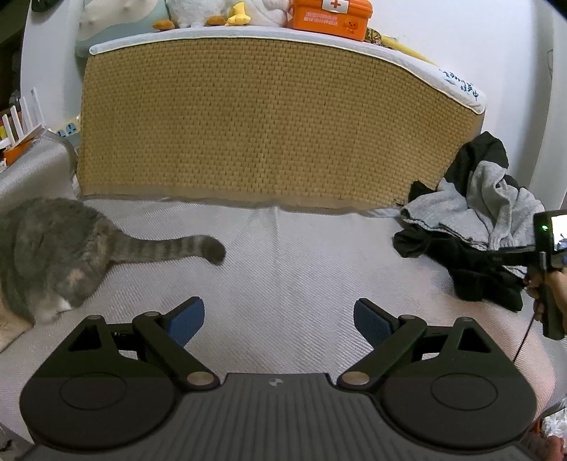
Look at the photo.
Out of pixel <296, 159> and the bed @ <301, 269>, the one further from the camera is pixel <296, 159>.
The distance between the lens and pixel <461, 117> is 55.4 centimetres.
distance from pixel <106, 125> to pixel <415, 257> is roughly 84.4 centimetres
The depth of pixel <234, 103> is 57.1 centimetres.
Measured in 3D, the distance from pixel <461, 117> to the bed @ <301, 269> is 61.1 centimetres.
The distance between the lens and pixel <106, 125> is 56.1 centimetres.
